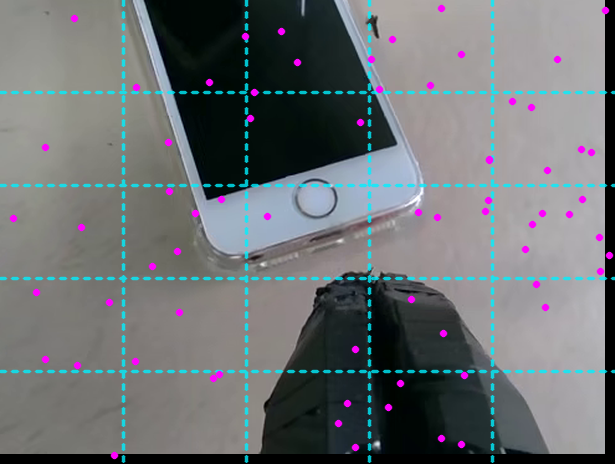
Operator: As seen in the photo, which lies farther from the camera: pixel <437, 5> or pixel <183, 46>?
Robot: pixel <437, 5>
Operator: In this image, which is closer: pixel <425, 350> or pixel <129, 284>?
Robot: pixel <425, 350>
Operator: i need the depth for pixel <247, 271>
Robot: 12.9 cm
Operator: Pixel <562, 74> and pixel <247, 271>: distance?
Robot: 11.5 cm
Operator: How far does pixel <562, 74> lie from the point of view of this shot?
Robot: 15.2 cm
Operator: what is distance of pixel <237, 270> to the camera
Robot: 12.9 cm
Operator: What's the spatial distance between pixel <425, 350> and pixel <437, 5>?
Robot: 12.6 cm
